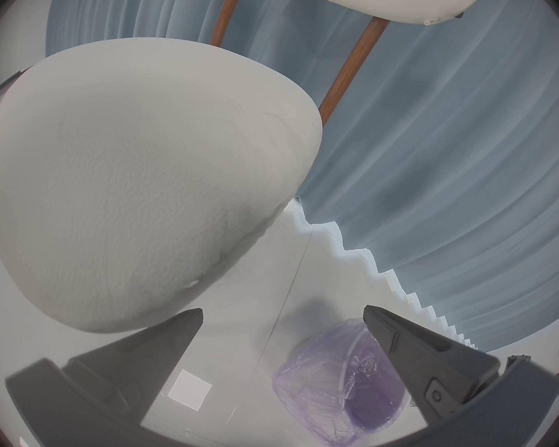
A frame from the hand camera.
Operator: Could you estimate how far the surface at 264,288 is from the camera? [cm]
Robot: 49.4 cm.
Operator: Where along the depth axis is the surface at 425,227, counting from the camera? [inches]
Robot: 20.9 in.
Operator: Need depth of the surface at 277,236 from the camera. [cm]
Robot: 61.7 cm.
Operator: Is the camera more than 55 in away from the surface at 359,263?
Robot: No.
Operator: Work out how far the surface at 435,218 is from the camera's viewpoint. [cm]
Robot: 49.7 cm.
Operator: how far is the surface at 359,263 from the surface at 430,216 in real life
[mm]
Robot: 355 mm.
